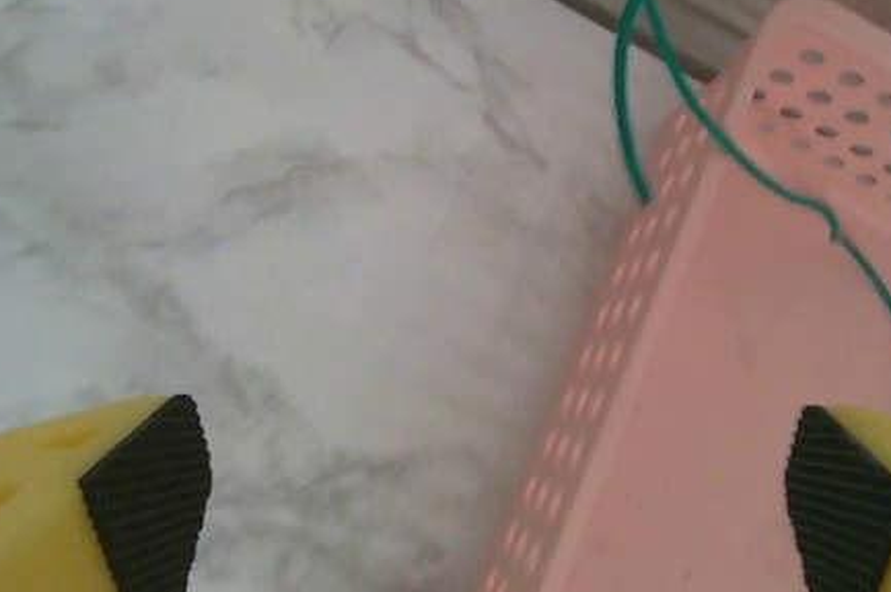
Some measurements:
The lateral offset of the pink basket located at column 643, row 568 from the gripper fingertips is 1.9 in to the right.
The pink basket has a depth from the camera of 10.7 in.
